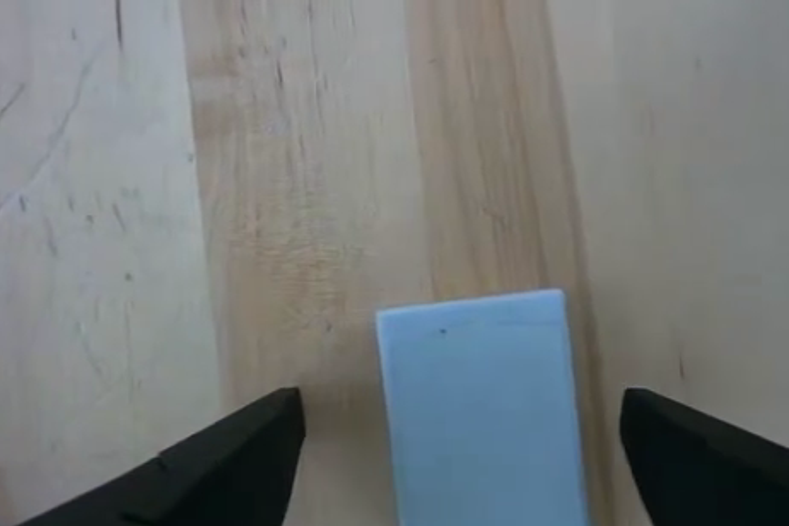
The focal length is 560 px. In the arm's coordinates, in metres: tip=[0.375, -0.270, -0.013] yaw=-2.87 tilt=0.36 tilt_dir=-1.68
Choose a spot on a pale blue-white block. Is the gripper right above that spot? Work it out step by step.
Pale blue-white block: pixel (487, 446)
Where the gripper would land: (465, 408)
Error right in the picture ≈ 0.000 m
Error up in the picture ≈ -0.003 m
Picture right, in the arm's axes = (cos(yaw), sin(yaw)) = (cos(-2.87), sin(-2.87)) = (-0.963, -0.268)
Picture up, in the arm's axes = (-sin(yaw), cos(yaw)) = (0.268, -0.963)
Move = error right × picture right + error up × picture up = 0.000 × (-0.963, -0.268) + (-0.003) × (0.268, -0.963) = (-0.001, 0.003) m
New position = tip + move = (0.375, -0.270) + (-0.001, 0.003) = (0.374, -0.267) m
Length of the move = √((-0.001)² + 0.003²) = 0.003 m
Lined up (within 0.02 m)? 0.003 < 0.02, so yes
